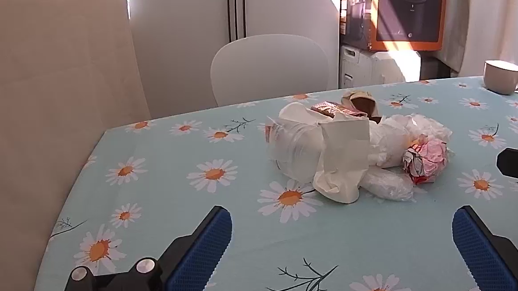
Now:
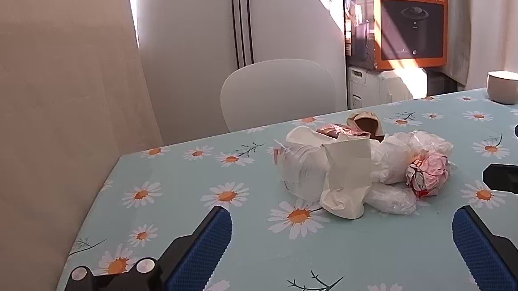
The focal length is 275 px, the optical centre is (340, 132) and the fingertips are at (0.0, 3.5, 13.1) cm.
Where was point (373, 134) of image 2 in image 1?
[369, 115]
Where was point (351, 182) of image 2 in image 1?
[347, 164]
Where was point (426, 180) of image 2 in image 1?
[425, 166]
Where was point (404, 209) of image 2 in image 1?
[401, 195]
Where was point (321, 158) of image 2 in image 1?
[316, 137]
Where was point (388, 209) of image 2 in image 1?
[385, 194]
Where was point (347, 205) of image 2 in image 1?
[341, 188]
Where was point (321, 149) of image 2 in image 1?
[317, 127]
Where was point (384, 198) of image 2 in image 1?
[380, 183]
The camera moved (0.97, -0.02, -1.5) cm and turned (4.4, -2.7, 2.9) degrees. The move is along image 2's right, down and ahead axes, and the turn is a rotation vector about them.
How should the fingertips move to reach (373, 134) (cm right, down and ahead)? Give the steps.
In image 1: (369, 115)
Lens distortion: small
Corrected for the turn = (369, 115) rotated by (-4.4, 2.7, -2.9) degrees = (382, 134)
Parallax in x = 382 - 373 = 9 px, too small to triangulate
Depth by eye: about 37.6 cm
Right of the camera = (x - centre x) * depth / focal length = (373 - 340) * 37.6 / 275 = 4.5 cm
Down from the camera = (y - centre y) * depth / focal length = (134 - 132) * 37.6 / 275 = 0.3 cm
Offset = (right, down, depth) - fingertips = (4.5, 0.3, 37.6) - (0.0, 3.5, 13.1) = (4.5, -3.2, 24.5) cm
Is that point where the fingertips would close? no
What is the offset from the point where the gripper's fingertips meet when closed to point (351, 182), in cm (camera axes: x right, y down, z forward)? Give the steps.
In image 1: (347, 164)
Lens distortion: small
Corrected for the turn = (347, 164) rotated by (-4.4, 2.7, -2.9) degrees = (362, 185)
Parallax in x = 362 - 351 = 11 px
Pixels from centre = 362 - 340 = 22 px
Depth = (focal length * move right - pixels from centre * move ahead) / parallax = (275 * 0.97 - 22 * (-1.5)) / 11 = (266.75 - (-33)) / 11 = 299.75 / 11 = 27.2 cm
Right of the camera = (x - centre x) * depth / focal length = (351 - 340) * 27.2 / 275 = 1.1 cm
Down from the camera = (y - centre y) * depth / focal length = (182 - 132) * 27.2 / 275 = 4.9 cm
Offset = (right, down, depth) - fingertips = (1.1, 4.9, 27.2) - (0.0, 3.5, 13.1) = (1.1, 1.4, 14.1) cm
Is that point where the fingertips would close? no
